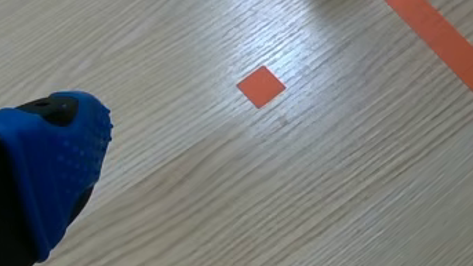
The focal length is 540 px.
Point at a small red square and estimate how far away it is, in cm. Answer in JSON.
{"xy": [259, 86], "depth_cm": 30.6}
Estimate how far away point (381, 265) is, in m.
0.267
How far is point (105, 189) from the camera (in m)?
0.287
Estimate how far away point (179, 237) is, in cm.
27.6
